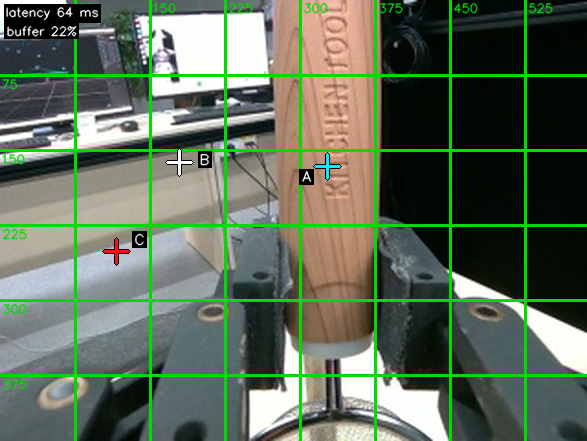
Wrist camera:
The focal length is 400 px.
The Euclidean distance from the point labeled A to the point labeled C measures 2.6 metres.
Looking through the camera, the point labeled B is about 1.7 metres away.
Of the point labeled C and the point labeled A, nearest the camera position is the point labeled A.
